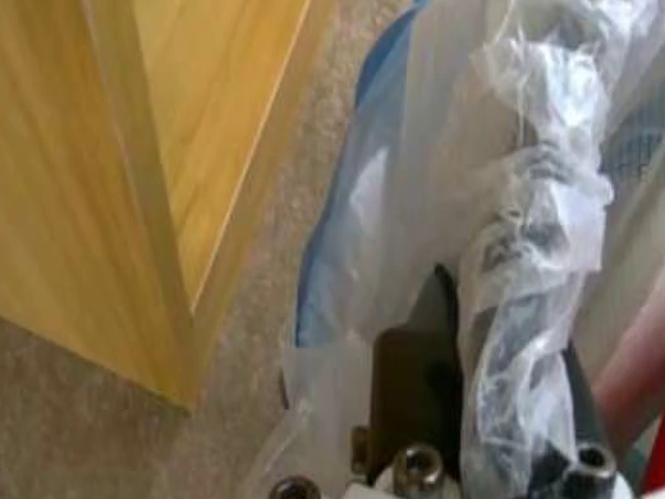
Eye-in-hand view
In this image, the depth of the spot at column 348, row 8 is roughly 20.7 inches.
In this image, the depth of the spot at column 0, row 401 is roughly 15.4 inches.
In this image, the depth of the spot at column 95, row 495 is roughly 14.9 inches.
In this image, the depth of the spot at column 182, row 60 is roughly 14.7 inches.
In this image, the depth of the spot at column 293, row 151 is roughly 18.6 inches.
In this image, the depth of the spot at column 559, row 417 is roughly 3.8 inches.
